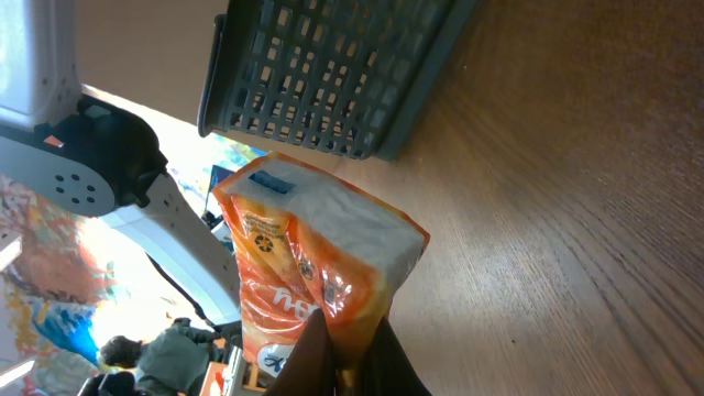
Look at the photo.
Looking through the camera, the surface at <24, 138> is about 279 mm away.
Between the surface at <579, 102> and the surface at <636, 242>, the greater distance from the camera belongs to the surface at <579, 102>.
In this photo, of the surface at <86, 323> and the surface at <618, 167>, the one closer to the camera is the surface at <618, 167>.
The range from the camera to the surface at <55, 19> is 250 mm.
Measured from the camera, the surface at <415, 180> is 447 mm away.
